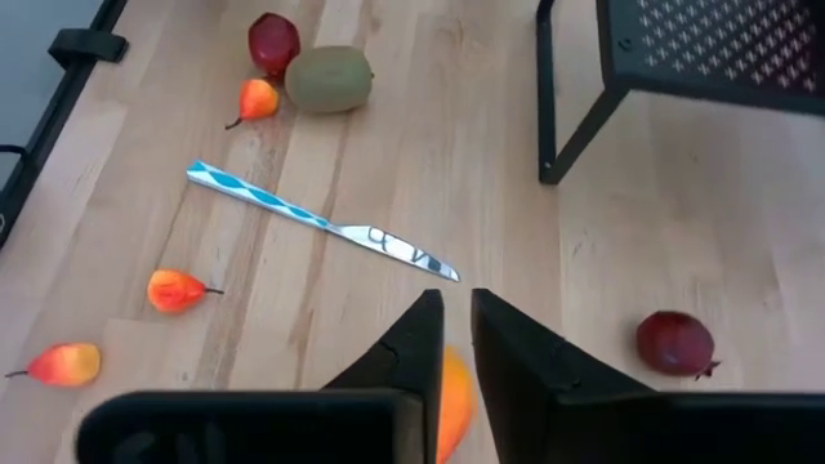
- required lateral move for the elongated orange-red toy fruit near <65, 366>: left
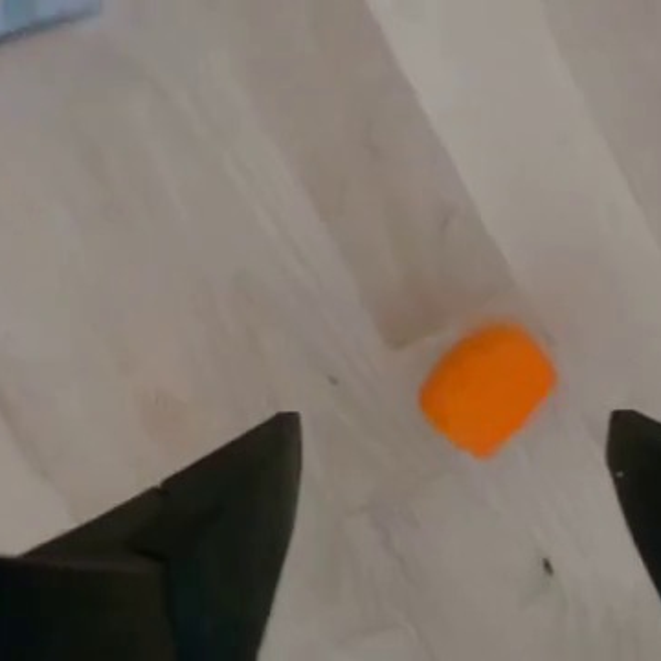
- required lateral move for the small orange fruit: right
